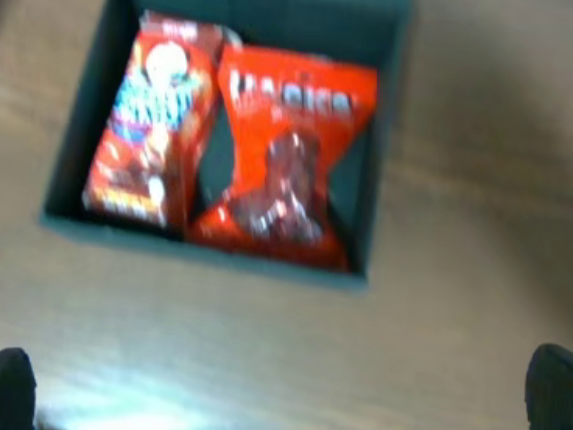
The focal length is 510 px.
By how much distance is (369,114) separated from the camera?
0.359 m

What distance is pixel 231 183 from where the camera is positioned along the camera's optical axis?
0.375 metres

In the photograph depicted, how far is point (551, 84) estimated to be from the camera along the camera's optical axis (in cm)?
40.9

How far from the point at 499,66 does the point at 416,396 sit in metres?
0.266

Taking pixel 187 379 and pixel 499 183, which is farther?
pixel 499 183

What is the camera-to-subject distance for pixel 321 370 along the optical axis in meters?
0.355

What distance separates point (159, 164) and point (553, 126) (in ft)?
1.001

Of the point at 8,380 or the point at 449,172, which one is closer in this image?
the point at 8,380

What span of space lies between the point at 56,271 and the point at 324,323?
19.6 centimetres

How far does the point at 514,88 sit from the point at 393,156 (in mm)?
117

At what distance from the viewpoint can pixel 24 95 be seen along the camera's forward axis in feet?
1.269

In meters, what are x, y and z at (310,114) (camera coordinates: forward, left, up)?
(0.347, -0.016, 0.069)

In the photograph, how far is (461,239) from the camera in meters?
0.379

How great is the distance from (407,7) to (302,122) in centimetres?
10.0

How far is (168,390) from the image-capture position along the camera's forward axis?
34.7 cm

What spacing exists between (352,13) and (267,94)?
7.9 centimetres

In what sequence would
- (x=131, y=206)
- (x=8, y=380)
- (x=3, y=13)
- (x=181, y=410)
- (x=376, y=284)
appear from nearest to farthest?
(x=8, y=380) → (x=131, y=206) → (x=181, y=410) → (x=376, y=284) → (x=3, y=13)

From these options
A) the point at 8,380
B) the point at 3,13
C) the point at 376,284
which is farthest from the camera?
the point at 3,13

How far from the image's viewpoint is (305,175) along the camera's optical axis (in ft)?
1.107

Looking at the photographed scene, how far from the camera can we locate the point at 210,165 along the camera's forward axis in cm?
37.8

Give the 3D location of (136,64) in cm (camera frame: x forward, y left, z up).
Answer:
(33.6, 10.2, 10.2)

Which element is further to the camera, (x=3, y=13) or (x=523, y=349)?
(x=3, y=13)

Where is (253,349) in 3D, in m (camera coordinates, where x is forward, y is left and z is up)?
(0.356, 0.024, -0.094)
